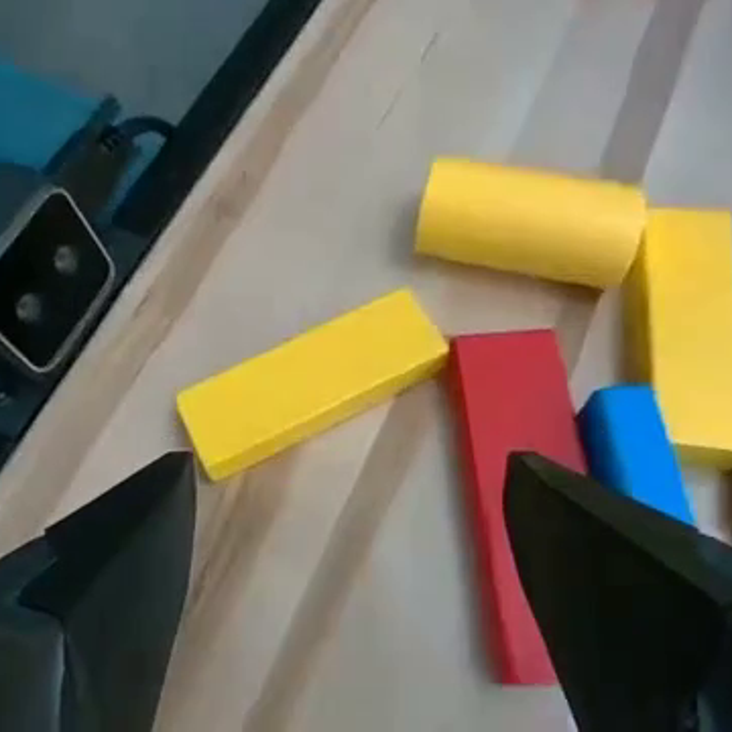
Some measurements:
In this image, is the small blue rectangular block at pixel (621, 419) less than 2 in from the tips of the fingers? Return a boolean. false
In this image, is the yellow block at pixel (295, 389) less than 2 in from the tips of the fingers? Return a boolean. false
